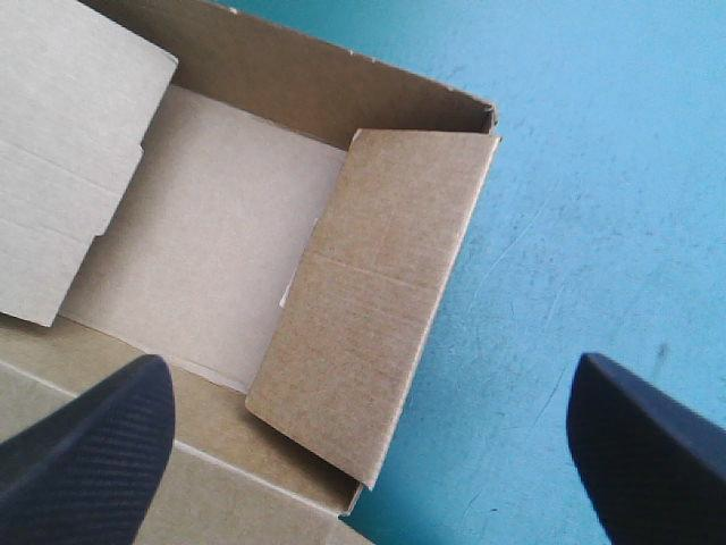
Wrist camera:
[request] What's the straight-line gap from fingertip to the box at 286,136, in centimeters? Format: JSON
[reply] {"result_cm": 29.1}
